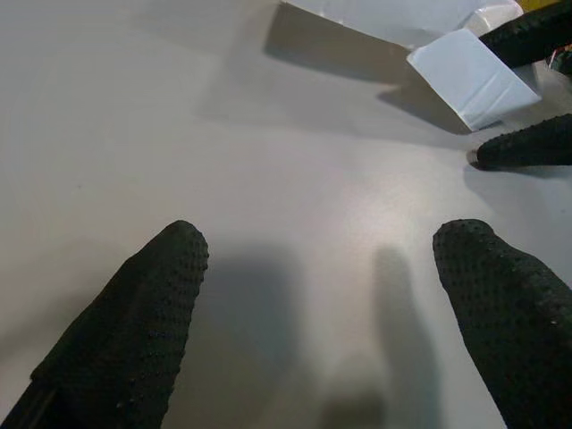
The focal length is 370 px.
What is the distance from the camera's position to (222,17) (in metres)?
0.196

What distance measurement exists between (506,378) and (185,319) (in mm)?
66

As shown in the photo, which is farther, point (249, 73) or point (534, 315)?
point (249, 73)

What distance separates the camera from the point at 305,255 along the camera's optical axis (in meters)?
0.127

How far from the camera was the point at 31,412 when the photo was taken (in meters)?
0.053

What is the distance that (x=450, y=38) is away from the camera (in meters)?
0.158

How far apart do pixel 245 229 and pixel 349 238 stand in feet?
0.125

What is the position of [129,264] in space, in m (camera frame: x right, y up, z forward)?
(-0.031, -0.010, 0.072)

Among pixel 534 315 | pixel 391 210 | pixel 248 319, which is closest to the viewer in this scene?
pixel 534 315

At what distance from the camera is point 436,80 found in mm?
161

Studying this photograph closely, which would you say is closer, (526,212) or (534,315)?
(534,315)

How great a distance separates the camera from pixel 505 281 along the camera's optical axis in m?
0.070

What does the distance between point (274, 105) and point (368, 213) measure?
6.6cm

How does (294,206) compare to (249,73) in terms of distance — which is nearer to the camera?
(294,206)

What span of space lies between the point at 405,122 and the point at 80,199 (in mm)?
142

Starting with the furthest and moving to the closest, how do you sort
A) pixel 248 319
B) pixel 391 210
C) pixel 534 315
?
1. pixel 391 210
2. pixel 248 319
3. pixel 534 315

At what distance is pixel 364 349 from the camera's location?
113 millimetres

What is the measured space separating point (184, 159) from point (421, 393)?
113 mm

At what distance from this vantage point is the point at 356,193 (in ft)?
0.476

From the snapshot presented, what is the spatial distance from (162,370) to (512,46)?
0.698ft

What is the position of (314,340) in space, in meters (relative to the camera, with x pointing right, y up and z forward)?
(0.008, -0.039, 0.112)

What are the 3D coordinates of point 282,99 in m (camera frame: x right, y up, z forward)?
(-0.002, 0.053, 0.167)

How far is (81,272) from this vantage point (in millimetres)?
110
